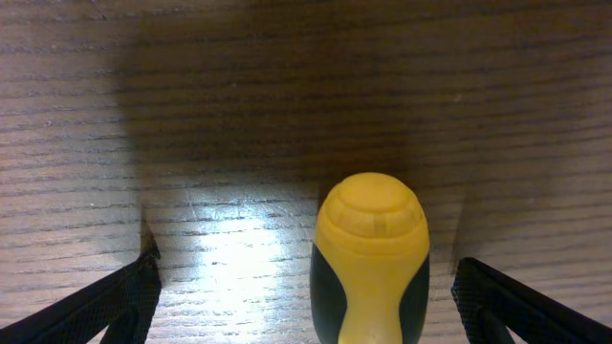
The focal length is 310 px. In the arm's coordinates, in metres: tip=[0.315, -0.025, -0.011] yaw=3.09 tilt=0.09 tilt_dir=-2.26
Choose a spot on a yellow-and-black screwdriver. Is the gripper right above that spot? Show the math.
Yellow-and-black screwdriver: pixel (370, 247)
Going straight down, the gripper lands at: (301, 275)
Gap right in the image: about 0.013 m
Gap up in the image: about 0.029 m
Image right, in the arm's axes = (cos(yaw), sin(yaw)) = (cos(3.09), sin(3.09)) = (-0.999, 0.052)
Image up, in the arm's axes = (-sin(yaw), cos(yaw)) = (-0.052, -0.999)
Move = gap right * image right + gap up * image up = 0.013 * (-0.999, 0.052) + 0.029 * (-0.052, -0.999) = (-0.014, -0.028) m
Target = tip + move = (0.315, -0.025) + (-0.014, -0.028) = (0.301, -0.053) m
Length of the move = sqrt((-0.014)^2 + (-0.028)^2) = 0.031 m
Lined up (within 0.02 m)? 0.031 >= 0.02, so no
